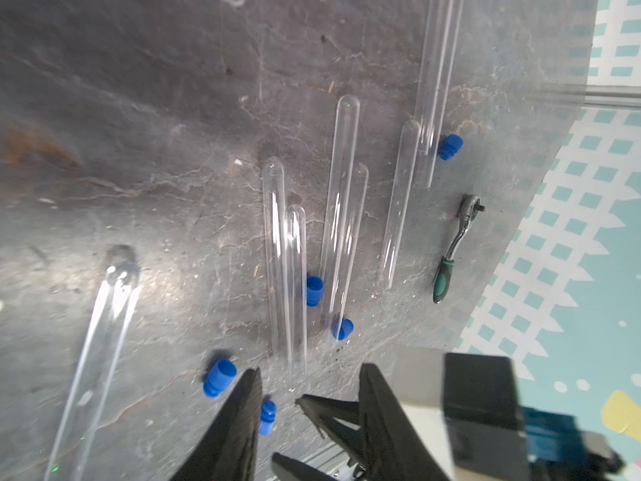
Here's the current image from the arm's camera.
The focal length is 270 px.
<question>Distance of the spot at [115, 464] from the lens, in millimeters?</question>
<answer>151 mm</answer>
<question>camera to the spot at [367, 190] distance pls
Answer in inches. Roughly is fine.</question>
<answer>8 in</answer>
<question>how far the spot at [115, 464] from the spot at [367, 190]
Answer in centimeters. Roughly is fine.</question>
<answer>23 cm</answer>
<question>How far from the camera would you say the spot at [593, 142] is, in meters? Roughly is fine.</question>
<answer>0.64 m</answer>
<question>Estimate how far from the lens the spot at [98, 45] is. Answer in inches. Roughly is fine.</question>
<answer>3 in</answer>
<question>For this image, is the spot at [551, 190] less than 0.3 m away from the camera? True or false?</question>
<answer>false</answer>
